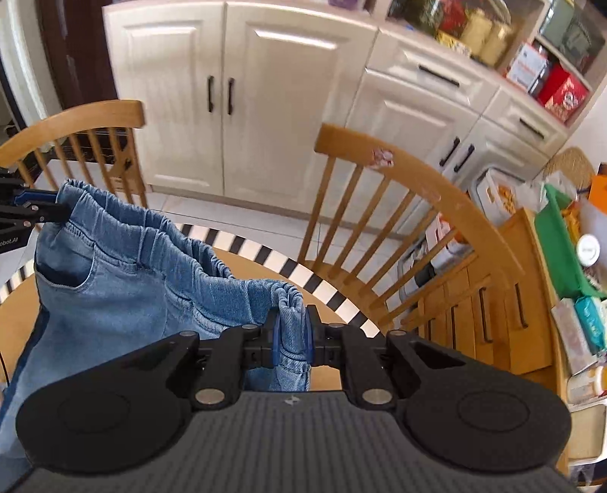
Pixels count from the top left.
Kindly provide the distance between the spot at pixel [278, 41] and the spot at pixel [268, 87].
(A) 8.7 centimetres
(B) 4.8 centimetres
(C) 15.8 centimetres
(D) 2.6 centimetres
(C)

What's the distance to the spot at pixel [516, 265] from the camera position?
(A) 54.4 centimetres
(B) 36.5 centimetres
(B)

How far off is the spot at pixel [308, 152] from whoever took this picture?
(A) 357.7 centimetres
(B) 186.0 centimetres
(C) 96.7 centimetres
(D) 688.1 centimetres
(C)

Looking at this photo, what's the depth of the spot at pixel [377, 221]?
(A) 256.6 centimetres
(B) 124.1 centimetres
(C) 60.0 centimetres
(B)

